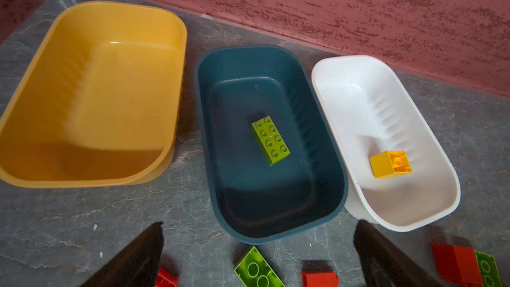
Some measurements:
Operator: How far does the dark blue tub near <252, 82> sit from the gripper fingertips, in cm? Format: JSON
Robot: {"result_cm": 27.7}
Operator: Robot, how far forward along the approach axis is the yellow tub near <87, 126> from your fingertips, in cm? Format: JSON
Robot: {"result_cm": 17.5}
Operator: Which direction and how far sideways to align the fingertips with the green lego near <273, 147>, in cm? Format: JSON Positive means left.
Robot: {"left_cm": -2.4}
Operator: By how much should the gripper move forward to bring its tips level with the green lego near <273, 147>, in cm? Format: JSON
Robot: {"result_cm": 17.5}
